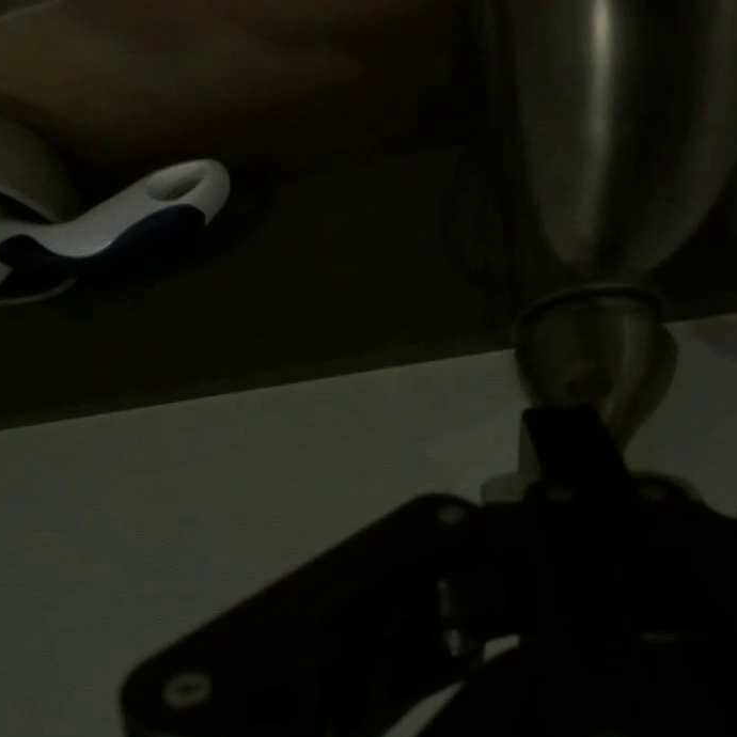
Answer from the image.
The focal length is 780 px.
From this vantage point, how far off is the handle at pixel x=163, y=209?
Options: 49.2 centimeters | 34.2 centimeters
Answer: 34.2 centimeters
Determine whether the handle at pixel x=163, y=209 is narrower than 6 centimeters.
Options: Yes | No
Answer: Yes
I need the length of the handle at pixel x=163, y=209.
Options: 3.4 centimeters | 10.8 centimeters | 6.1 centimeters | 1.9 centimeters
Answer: 10.8 centimeters
